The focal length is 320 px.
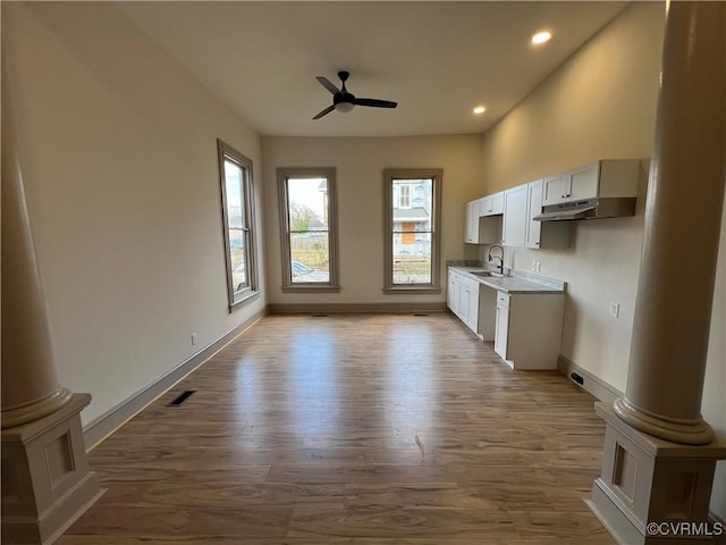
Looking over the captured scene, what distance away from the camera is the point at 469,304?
469cm

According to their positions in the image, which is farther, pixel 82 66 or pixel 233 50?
pixel 233 50

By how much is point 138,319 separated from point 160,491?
140 cm

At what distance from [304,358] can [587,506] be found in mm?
2867

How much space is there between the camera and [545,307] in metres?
3.38

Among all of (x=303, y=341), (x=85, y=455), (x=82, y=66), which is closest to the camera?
(x=85, y=455)

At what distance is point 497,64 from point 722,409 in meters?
3.36

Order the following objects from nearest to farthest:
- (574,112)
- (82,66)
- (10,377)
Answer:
(10,377), (82,66), (574,112)

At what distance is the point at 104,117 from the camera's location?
2.34 metres

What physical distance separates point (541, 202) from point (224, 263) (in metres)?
3.89

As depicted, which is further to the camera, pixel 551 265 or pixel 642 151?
pixel 551 265

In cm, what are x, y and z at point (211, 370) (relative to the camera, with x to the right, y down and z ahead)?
(-168, 109, 350)

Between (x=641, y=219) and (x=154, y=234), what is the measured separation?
13.1 ft

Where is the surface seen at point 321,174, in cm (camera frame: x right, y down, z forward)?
(-76, -181, 582)

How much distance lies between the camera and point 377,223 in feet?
19.4

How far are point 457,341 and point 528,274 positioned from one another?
1272mm

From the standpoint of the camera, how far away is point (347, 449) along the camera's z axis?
216cm

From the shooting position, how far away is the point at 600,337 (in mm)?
2797

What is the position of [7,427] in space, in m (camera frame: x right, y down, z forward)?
(-1.64, 0.72, 1.46)

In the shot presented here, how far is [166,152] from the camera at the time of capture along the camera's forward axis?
3.04 meters

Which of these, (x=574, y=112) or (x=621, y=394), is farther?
(x=574, y=112)

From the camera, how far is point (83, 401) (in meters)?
1.73

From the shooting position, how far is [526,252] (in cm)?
410
